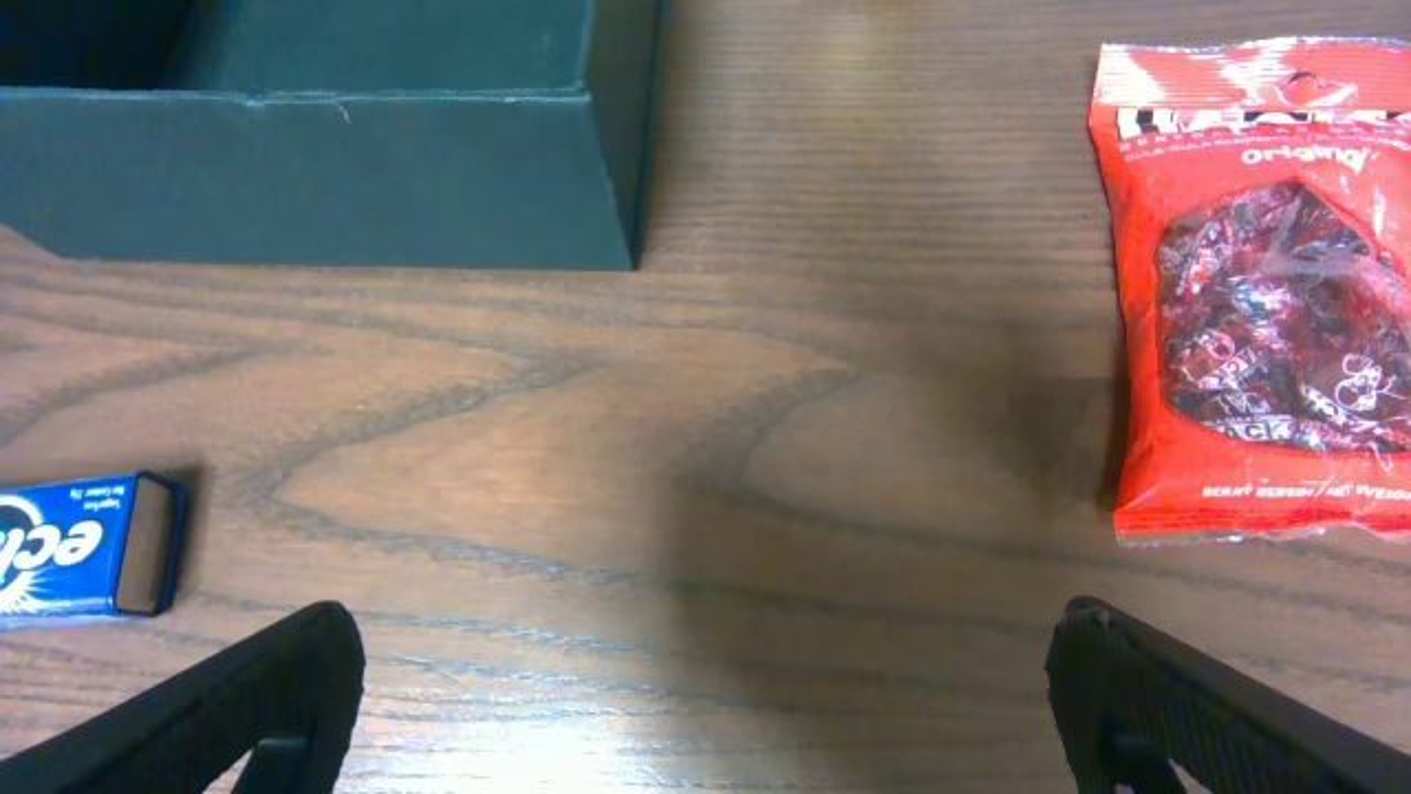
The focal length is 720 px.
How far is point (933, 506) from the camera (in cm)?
20.3
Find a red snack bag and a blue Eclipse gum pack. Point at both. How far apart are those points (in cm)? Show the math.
Red snack bag: at (1251, 133), depth ≈ 21.6 cm
Blue Eclipse gum pack: at (91, 530), depth ≈ 18.8 cm
Offset across the image ≈ 34.9 cm
Depth offset = 21.6 − 18.8 = 2.8 cm
Distance = √(offset across the image² + depth offset²) = √(34.9² + 2.8²) = 35.0 cm
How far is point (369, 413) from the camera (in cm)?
22.1
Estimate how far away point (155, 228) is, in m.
0.223
